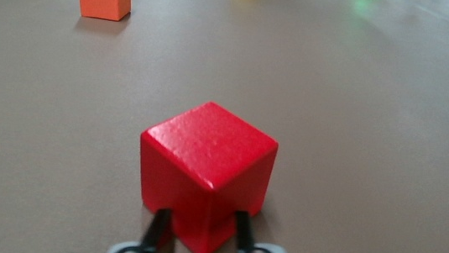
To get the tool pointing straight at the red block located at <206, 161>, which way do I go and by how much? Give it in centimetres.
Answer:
0.3 cm to the right, 4.1 cm up
